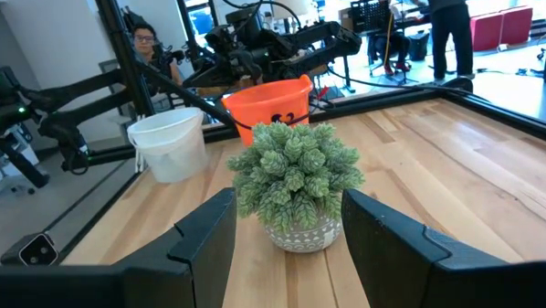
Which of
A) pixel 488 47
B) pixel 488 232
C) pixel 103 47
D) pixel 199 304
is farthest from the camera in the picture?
pixel 488 47

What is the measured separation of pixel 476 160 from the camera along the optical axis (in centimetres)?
42.1

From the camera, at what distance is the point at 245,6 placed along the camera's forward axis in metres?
0.614

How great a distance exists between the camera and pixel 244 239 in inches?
13.64

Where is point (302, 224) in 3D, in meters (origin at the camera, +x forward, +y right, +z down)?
(0.287, 0.029, 0.068)

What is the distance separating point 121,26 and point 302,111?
0.471 m

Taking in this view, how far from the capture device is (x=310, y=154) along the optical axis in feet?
0.925

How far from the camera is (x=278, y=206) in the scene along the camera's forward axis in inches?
11.22

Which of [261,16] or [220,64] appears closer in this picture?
[220,64]

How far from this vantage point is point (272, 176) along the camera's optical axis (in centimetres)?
29.4

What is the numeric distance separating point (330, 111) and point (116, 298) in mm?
742

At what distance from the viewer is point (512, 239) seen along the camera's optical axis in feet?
0.895

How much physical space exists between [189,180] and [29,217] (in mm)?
2608

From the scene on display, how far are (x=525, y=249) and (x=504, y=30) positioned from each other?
5.286m

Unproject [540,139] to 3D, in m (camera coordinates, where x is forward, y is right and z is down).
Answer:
(0.447, 0.402, -0.022)

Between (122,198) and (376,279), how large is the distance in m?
0.614

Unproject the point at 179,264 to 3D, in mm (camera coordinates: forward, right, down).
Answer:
(56, -18, 21)

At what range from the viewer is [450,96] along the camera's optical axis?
0.698 metres

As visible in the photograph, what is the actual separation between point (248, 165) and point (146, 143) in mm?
318

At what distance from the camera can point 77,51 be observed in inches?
146.39

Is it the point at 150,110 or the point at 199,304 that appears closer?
the point at 199,304

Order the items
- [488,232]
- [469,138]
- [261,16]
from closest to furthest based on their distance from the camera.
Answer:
[488,232]
[469,138]
[261,16]

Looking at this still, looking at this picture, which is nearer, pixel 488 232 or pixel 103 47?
pixel 488 232
